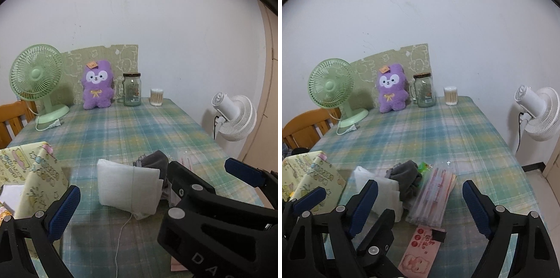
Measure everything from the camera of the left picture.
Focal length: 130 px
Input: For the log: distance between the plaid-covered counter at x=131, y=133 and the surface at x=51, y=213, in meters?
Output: about 0.312 meters
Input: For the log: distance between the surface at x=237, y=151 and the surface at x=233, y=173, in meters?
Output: about 1.267 meters
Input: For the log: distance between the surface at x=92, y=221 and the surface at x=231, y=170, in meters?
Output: about 0.200 meters
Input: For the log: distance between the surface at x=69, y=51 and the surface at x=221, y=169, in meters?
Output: about 0.722 meters
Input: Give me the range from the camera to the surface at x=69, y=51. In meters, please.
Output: about 0.448 meters
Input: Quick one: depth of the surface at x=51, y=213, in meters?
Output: about 0.060 meters
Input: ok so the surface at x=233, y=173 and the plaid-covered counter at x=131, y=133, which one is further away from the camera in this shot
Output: the plaid-covered counter at x=131, y=133
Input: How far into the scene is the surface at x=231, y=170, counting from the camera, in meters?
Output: about 0.127 meters
